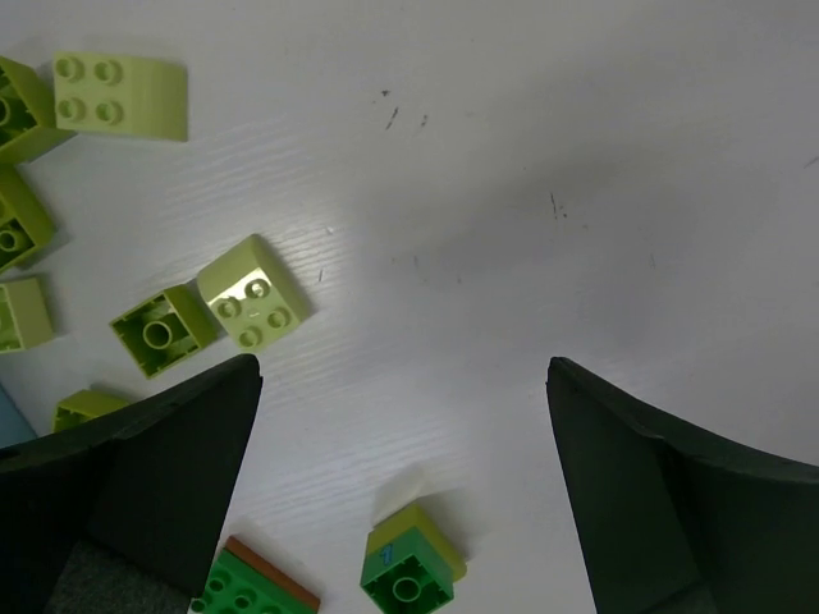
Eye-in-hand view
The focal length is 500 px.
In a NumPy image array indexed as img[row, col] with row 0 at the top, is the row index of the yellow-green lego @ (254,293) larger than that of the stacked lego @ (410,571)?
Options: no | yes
no
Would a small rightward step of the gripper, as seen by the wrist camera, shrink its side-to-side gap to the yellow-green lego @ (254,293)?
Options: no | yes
no
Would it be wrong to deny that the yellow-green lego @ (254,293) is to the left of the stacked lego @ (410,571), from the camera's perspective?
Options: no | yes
yes
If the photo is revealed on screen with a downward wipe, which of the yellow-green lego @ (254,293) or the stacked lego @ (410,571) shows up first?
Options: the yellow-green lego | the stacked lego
the yellow-green lego
